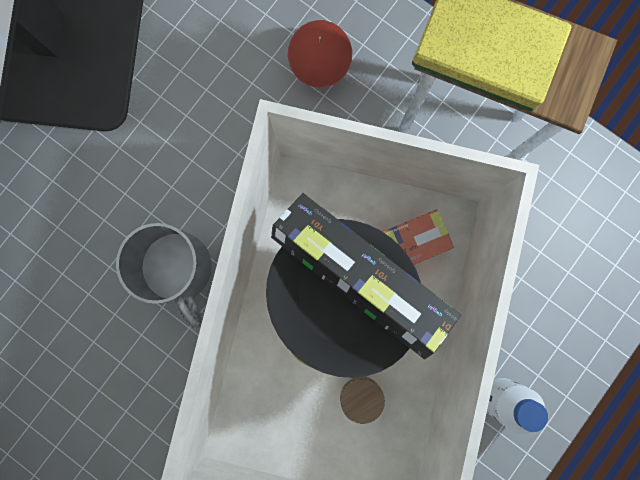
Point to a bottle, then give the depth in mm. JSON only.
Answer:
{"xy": [517, 407], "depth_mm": 588}

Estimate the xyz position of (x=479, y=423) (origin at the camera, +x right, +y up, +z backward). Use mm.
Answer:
(138, -159, -512)

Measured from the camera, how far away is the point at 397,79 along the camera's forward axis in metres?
0.71

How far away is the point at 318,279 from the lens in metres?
0.58

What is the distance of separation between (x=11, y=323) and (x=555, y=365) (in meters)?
0.64

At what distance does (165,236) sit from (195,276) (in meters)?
0.10

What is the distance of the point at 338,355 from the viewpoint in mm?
556

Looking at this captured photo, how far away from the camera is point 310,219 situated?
1.804 ft

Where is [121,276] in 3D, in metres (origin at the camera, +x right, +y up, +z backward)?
(-0.206, -0.038, -0.612)

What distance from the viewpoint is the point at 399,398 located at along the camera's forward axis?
0.68 m

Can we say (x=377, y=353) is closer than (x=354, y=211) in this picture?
Yes

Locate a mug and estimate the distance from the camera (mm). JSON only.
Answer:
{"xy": [165, 268], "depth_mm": 692}

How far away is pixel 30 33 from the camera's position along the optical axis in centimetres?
64.5

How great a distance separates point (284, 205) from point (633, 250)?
414 millimetres

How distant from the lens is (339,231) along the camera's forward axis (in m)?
0.55

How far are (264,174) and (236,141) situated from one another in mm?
118

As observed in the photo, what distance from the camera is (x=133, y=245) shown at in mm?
641

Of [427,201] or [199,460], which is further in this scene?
[427,201]

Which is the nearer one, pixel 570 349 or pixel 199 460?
pixel 199 460
